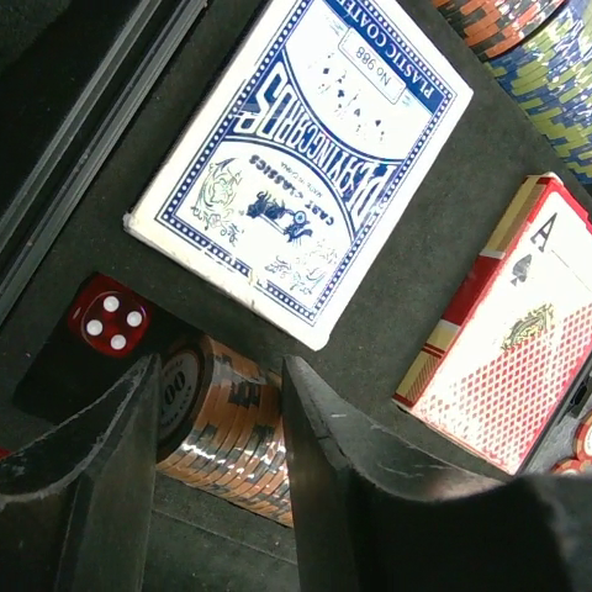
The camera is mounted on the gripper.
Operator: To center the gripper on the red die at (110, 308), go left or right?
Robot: Left
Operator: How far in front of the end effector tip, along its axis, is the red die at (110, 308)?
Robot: 0.007 m
